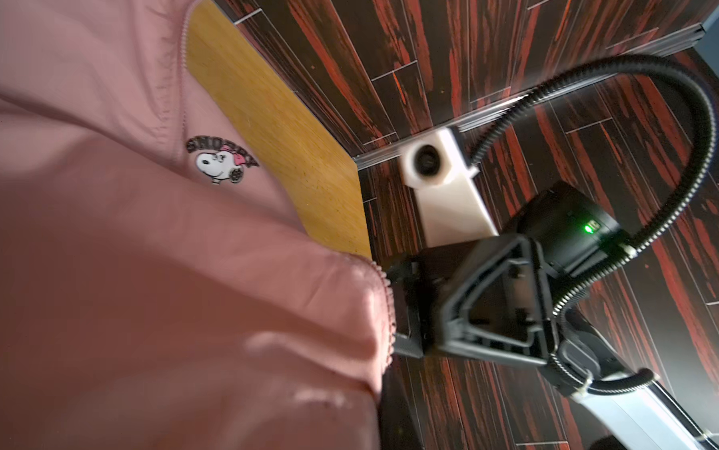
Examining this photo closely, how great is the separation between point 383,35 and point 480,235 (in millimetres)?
501

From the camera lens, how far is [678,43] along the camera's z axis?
643mm

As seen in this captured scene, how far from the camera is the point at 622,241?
0.169 meters

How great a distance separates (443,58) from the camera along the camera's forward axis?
0.602 m

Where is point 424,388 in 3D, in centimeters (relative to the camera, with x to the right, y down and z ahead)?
(17.6, 41.1, 70.7)

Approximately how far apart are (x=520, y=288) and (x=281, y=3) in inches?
21.20

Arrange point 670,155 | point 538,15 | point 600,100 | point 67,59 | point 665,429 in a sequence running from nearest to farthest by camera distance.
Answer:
point 67,59 < point 665,429 < point 538,15 < point 670,155 < point 600,100

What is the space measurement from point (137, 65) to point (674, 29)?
1.070 metres

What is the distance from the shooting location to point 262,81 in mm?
490

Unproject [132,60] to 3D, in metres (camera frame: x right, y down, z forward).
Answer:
(-0.174, -0.118, 0.221)

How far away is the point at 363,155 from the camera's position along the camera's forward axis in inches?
35.78

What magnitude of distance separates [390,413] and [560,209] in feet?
0.634

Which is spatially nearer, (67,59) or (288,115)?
(67,59)

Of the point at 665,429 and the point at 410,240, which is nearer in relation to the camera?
the point at 665,429

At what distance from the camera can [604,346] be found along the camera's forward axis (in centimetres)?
22.7

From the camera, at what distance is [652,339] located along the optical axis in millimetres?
554

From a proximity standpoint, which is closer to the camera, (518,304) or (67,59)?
(518,304)

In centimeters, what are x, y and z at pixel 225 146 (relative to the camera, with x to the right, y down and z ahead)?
(-12.2, -6.7, 25.7)

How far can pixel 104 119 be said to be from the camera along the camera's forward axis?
197 mm

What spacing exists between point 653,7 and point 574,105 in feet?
0.702

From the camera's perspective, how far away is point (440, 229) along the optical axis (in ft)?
0.625

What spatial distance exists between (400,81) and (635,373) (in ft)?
2.071

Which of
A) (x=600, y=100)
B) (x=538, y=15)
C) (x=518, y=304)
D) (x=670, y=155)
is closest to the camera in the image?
(x=518, y=304)
